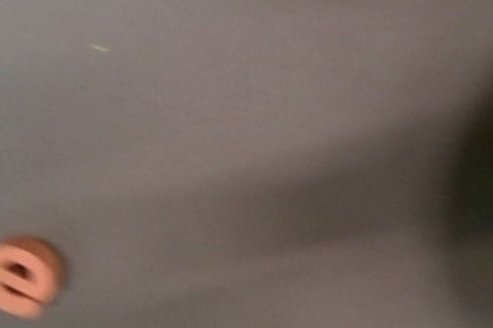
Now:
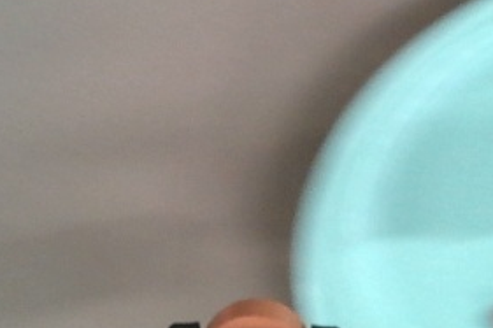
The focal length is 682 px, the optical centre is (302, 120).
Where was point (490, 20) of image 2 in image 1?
out of view
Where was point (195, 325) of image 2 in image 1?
on the gripper
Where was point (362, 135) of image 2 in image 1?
out of view
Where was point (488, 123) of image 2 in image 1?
out of view
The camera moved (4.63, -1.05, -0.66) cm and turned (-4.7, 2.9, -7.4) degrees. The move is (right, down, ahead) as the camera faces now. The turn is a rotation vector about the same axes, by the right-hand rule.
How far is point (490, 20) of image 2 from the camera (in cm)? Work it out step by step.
Match in image 1: out of view, so can't triangulate
Depth by eye ≈ 19.0 cm
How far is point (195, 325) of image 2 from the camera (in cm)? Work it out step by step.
Match in image 1: it moves with the camera, so can't triangulate
Depth by eye ≈ 15.6 cm
